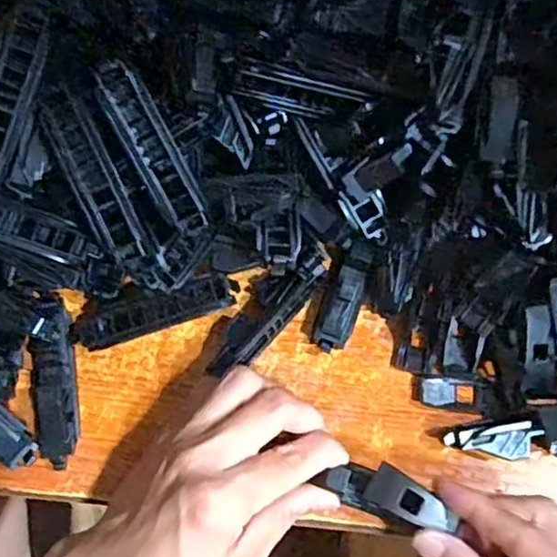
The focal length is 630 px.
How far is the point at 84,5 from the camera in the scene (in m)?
0.246

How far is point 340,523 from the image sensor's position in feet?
0.948

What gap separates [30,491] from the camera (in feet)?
0.927

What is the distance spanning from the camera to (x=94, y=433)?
0.294 metres

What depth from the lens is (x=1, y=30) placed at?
0.244 m

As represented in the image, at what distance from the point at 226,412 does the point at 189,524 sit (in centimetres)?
4.8

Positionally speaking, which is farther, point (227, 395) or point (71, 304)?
point (71, 304)

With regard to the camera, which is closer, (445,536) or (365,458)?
(445,536)

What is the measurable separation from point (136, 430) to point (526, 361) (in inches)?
7.40

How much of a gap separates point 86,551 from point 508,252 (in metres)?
0.233

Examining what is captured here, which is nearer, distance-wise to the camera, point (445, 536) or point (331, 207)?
point (445, 536)

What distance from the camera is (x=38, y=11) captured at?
245 millimetres

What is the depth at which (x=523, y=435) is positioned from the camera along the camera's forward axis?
0.295m

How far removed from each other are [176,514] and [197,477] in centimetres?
1.7

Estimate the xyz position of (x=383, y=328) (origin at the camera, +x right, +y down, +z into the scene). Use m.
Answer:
(0.053, 0.025, 0.321)

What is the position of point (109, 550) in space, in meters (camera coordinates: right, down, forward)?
(-0.069, 0.112, 0.251)

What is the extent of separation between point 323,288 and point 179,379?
0.280 feet

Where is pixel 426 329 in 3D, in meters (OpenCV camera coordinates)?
(0.074, 0.026, 0.318)

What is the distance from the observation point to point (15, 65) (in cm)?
24.6

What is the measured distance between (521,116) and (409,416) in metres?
0.145

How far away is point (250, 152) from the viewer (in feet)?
0.975
